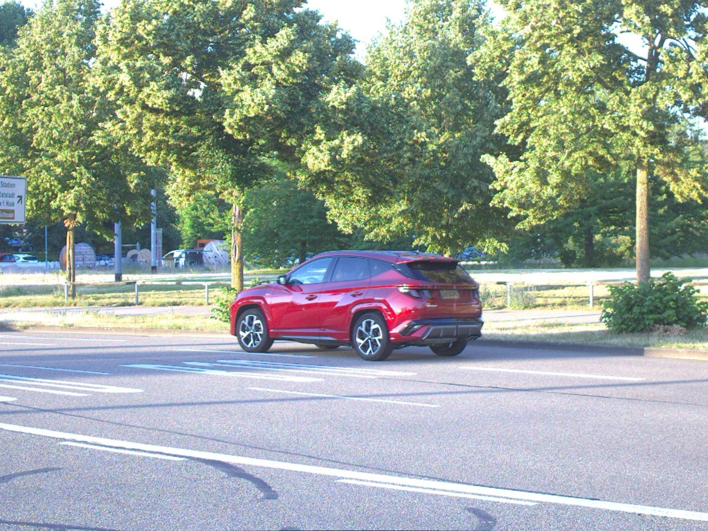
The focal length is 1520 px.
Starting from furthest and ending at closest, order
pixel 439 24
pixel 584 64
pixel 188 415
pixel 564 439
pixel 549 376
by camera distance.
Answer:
pixel 439 24 → pixel 584 64 → pixel 549 376 → pixel 188 415 → pixel 564 439

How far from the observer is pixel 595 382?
61.5 ft

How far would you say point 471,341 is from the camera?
22349mm

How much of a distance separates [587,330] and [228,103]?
9159 mm

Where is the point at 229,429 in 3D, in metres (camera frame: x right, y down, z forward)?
(-1.08, 1.42, 13.25)

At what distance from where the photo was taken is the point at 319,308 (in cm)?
2352

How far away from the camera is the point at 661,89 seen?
2549cm

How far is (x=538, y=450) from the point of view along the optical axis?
12003 millimetres

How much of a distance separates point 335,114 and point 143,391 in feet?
52.4

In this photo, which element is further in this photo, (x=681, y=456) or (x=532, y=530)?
(x=681, y=456)

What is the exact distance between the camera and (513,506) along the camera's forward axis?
30.9ft

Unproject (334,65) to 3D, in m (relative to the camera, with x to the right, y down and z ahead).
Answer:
(-0.44, -4.38, 33.44)

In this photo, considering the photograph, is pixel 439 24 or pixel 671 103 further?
pixel 439 24

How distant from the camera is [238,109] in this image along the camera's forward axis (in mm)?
32184

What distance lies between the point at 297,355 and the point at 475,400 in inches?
309

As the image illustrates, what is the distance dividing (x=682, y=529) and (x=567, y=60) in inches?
722

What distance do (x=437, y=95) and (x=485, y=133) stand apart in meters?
1.62

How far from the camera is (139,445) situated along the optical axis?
477 inches

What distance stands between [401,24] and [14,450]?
29691 mm

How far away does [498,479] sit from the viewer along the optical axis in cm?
1049

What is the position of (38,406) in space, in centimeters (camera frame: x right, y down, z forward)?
(-321, 143, 1544)

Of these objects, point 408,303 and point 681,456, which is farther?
point 408,303

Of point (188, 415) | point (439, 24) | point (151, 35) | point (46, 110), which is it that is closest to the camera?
point (188, 415)
